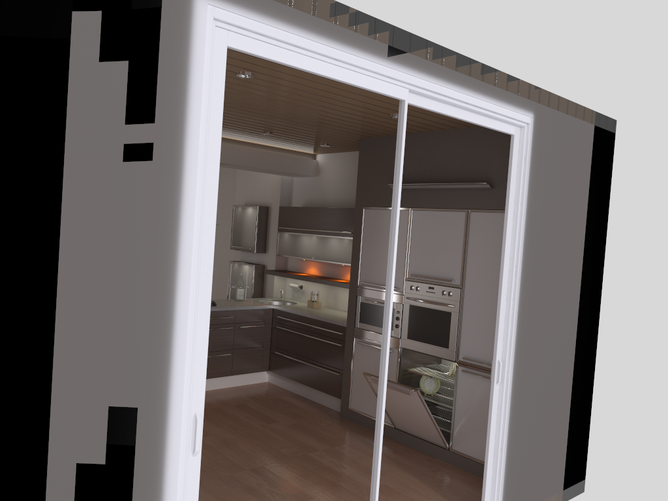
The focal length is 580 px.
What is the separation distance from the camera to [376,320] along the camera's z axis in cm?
530

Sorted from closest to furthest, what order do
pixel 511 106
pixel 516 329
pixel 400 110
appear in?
pixel 400 110
pixel 511 106
pixel 516 329

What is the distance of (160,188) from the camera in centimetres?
204

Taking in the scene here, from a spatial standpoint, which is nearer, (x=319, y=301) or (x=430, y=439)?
(x=430, y=439)

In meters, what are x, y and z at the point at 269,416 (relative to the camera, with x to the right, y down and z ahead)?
(-0.62, 1.58, 5.49)

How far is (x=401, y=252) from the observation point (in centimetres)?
511

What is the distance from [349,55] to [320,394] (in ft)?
13.6

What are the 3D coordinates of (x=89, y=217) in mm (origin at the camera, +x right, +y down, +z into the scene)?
(-801, -108, 1892)

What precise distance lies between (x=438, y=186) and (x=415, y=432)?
2064 millimetres

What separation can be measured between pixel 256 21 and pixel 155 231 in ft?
3.00

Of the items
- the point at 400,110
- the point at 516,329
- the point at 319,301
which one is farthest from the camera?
the point at 319,301

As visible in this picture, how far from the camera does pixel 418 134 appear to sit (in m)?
5.00

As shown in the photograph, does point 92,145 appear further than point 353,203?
No

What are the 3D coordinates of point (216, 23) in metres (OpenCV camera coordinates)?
(-0.44, -0.85, 2.17)

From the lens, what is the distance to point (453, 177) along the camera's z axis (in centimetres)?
471

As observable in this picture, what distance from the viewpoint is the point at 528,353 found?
3.81 metres

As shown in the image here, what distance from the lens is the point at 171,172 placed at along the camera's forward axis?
2.07 meters

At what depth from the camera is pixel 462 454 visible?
180 inches

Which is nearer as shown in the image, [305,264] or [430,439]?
[430,439]

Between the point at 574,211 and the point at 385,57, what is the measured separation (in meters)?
2.09

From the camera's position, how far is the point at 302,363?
20.2 feet

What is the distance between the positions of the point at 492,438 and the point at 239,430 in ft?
7.64

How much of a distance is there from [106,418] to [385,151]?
151 inches
